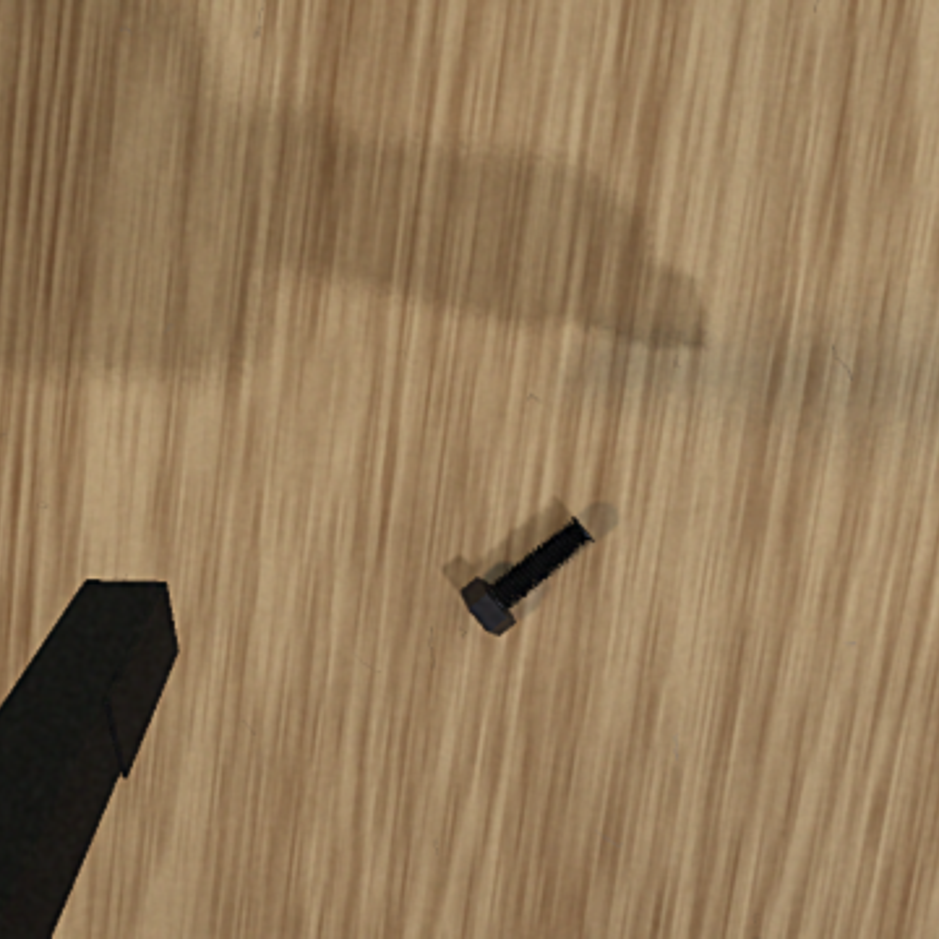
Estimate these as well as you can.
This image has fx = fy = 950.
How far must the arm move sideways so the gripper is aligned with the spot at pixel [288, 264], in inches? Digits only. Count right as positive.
-1.9
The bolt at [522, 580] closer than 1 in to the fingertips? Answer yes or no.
No.
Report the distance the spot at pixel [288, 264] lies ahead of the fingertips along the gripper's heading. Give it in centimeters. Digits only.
8.1
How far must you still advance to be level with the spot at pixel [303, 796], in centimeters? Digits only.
4.1
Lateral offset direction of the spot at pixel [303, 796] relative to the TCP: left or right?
left
